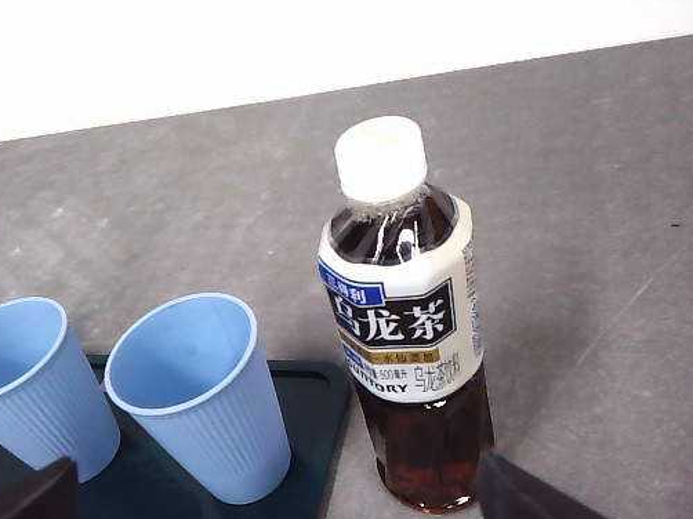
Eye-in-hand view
> width check, the bottle at (396, 268) vs 0.09 metres: is it wider
Yes or no?
No
> Where along the depth axis is the bottle at (396, 268), counting from the camera? Round it.
0.22 metres
